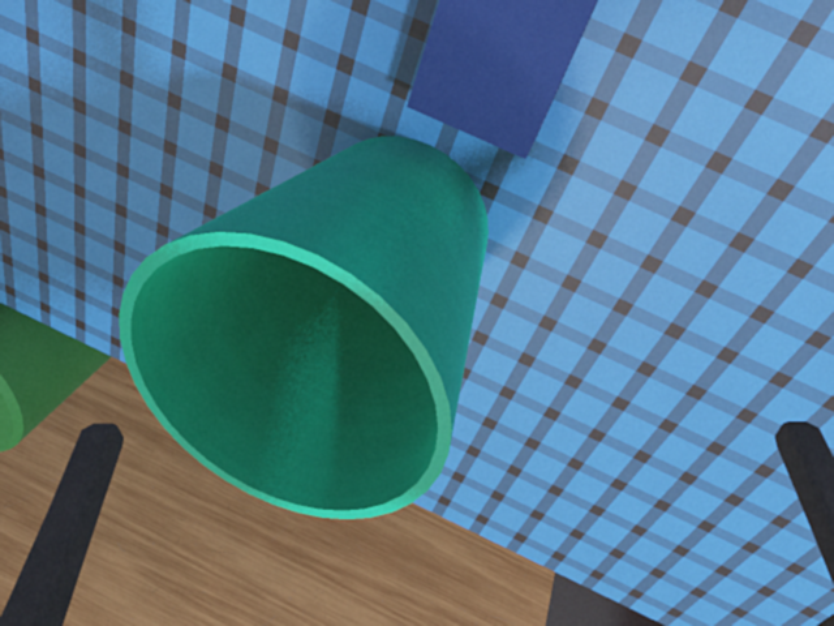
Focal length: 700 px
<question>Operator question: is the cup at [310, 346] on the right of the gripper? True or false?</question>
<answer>false</answer>
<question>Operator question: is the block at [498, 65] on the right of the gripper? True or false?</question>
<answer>true</answer>
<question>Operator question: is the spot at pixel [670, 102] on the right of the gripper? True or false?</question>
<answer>true</answer>
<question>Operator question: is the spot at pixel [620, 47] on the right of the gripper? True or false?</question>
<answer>true</answer>
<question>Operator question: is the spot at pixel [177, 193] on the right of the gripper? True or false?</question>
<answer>false</answer>
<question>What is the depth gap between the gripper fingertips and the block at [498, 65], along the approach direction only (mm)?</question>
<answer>approx. 98 mm</answer>
